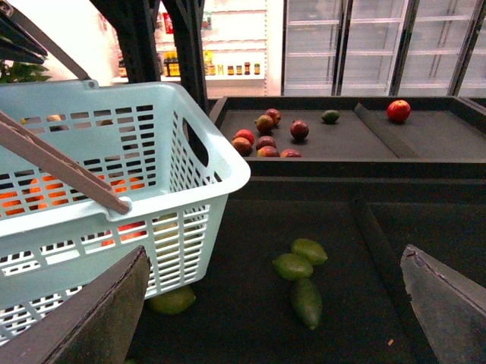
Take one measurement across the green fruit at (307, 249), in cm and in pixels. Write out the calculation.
Actual size ≈ 7.8 cm
Endpoints: (294, 241), (325, 260)
Size in the image = √((325 − 294)² + (260 − 241)²) = 36 px
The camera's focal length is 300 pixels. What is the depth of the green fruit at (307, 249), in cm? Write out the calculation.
Distance = focal length × actual size / size in the image = 300 × 7.8 / 36 = 65.0 cm
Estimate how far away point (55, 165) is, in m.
0.20
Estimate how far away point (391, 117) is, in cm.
138.8
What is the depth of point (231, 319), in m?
0.55
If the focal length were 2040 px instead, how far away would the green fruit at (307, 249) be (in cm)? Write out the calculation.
Distance = focal length × actual size / size in the image = 2040 × 7.8 / 36 = 442.0 cm
